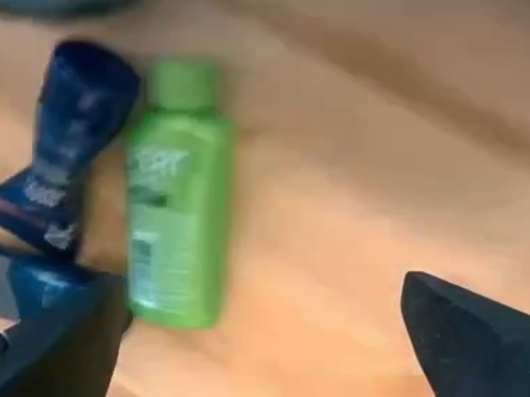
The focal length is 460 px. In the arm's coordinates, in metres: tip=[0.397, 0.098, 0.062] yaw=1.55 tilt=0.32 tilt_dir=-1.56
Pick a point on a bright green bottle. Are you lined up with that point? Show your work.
Bright green bottle: pixel (178, 195)
Spot straight below the gripper: (321, 212)
Gap right in the image ≈ -0.048 m
Gap up in the image ≈ 0.008 m
Image right, in the arm's axes = (cos(yaw), sin(yaw)) = (cos(1.55), sin(1.55)) = (0.021, 1.000)
Image up, in the arm's axes = (-sin(yaw), cos(yaw)) = (-1.000, 0.021)
Move = gap right × image right + gap up × image up = -0.048 × (0.021, 1.000) + 0.008 × (-1.000, 0.021) = (-0.009, -0.048) m
New position = tip + move = (0.397, 0.098) + (-0.009, -0.048) = (0.388, 0.050) m
Distance to move = √((-0.009)² + (-0.048)²) = 0.049 m
Lined up (within 0.02 m)? 0.049 ≥ 0.02, so no
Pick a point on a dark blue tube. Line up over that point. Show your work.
Dark blue tube: pixel (66, 139)
Spot straight below the gripper: (321, 212)
Gap right in the image ≈ -0.094 m
Gap up in the image ≈ 0.025 m
Image right, in the arm's axes = (cos(yaw), sin(yaw)) = (cos(1.55), sin(1.55)) = (0.021, 1.000)
Image up, in the arm's axes = (-sin(yaw), cos(yaw)) = (-1.000, 0.021)
Move = gap right × image right + gap up × image up = -0.094 × (0.021, 1.000) + 0.025 × (-1.000, 0.021) = (-0.027, -0.093) m
New position = tip + move = (0.397, 0.098) + (-0.027, -0.093) = (0.370, 0.005) m
Distance to move = √((-0.027)² + (-0.093)²) = 0.097 m
Lined up before the move (within 0.02 m)? 0.097 ≥ 0.02, so no
